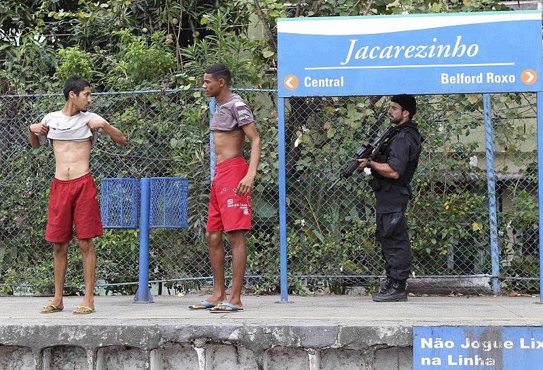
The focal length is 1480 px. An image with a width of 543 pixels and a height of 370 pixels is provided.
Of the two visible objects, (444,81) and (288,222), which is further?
(288,222)

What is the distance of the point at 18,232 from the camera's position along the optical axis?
16.9 meters

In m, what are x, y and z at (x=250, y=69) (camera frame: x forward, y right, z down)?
(17.39, -0.25, -1.36)

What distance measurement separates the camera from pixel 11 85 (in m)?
18.2

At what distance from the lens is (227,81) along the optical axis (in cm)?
1251

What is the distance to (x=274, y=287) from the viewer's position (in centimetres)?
1645

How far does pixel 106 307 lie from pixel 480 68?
404 centimetres

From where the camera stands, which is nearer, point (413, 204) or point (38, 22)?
point (413, 204)

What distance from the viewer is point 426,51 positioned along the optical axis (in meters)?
13.1

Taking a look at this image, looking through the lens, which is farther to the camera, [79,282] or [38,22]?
[38,22]

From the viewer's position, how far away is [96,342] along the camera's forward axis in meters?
10.7

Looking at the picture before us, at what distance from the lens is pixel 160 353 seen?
35.7ft

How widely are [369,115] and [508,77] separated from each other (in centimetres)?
340

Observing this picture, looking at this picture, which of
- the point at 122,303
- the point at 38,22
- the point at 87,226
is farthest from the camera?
the point at 38,22

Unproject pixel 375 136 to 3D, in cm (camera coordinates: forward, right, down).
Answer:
(1620, 114, -53)

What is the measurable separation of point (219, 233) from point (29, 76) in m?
6.98

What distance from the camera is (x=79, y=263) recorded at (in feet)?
54.7

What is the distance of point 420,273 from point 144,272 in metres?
3.45

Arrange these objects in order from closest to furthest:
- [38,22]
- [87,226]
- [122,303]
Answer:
[87,226] < [122,303] < [38,22]

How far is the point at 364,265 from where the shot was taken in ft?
53.2

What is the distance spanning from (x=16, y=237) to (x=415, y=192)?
4.57 metres

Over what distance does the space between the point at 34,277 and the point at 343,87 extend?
5169 millimetres

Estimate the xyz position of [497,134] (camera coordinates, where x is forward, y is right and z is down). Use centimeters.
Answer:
(1614, 248, -56)
